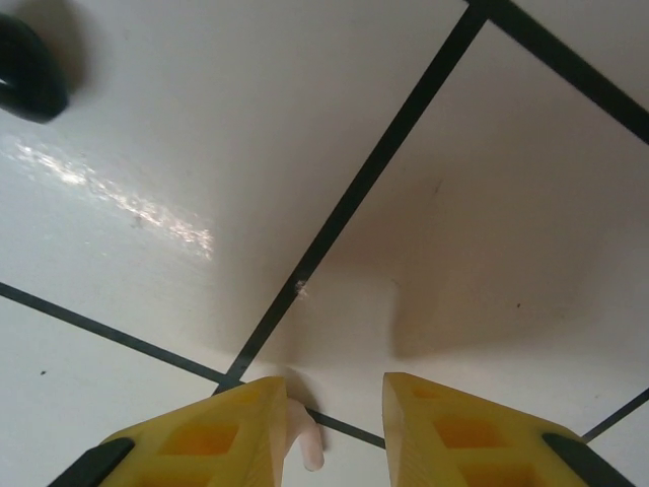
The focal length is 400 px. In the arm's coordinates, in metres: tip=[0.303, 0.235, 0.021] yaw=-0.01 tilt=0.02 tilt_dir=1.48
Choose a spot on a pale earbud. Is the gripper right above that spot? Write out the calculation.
Pale earbud: at (302, 437)
Spot straight below the gripper: (332, 365)
Gap right in the image ~ -0.009 m
Gap up in the image ~ -0.023 m
Image right, in the arm's axes = (cos(yaw), sin(yaw)) = (cos(-0.01), sin(-0.01)) = (1.000, -0.010)
Image up, in the arm's axes = (-sin(yaw), cos(yaw)) = (0.010, 1.000)
Move = gap right * image right + gap up * image up = -0.009 * (1.000, -0.010) + (-0.023) * (0.010, 1.000) = (-0.009, -0.023) m
Target = tip + move = (0.303, 0.235) + (-0.009, -0.023) = (0.294, 0.212) m
Distance to move = sqrt((-0.009)**2 + (-0.023)**2) = 0.025 m
Lined up (within 0.02 m)? 0.025 >= 0.02, so no
